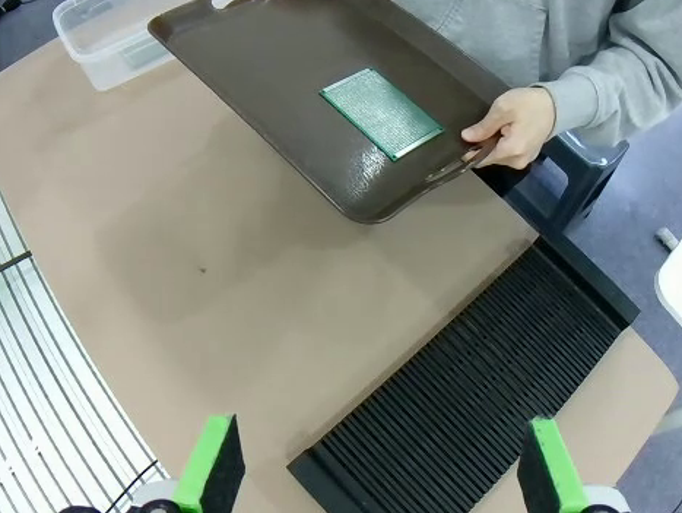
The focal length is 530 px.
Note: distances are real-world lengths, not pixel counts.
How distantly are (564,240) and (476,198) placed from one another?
14.6 centimetres

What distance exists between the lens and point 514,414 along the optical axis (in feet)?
1.97

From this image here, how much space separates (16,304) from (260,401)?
484 mm

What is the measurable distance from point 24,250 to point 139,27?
0.47 meters

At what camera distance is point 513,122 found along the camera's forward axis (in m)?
0.53

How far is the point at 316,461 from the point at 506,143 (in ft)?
1.31

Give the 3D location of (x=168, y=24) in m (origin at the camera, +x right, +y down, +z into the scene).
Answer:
(-0.229, -0.305, 0.621)

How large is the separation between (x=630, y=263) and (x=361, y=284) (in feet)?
4.82

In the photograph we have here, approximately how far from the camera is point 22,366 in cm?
72.1

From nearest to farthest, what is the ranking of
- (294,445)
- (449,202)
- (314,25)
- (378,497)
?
1. (378,497)
2. (294,445)
3. (314,25)
4. (449,202)

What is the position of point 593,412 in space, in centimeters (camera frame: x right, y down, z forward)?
(33.6, 20.7, 62.3)

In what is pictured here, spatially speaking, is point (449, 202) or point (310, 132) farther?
point (449, 202)

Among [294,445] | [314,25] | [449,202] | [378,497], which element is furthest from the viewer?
[449,202]

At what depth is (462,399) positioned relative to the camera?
605mm

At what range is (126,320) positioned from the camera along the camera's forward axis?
25.03 inches

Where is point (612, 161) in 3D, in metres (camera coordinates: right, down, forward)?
(0.805, -0.292, 1.407)

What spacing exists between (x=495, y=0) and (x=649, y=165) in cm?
173.3

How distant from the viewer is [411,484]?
553 mm

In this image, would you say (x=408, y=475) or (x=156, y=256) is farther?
(x=156, y=256)

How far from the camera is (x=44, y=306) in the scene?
76.4 centimetres

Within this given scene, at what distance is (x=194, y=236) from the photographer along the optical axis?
0.70 m

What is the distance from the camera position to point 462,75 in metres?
0.65

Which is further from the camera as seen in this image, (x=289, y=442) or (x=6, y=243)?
(x=6, y=243)
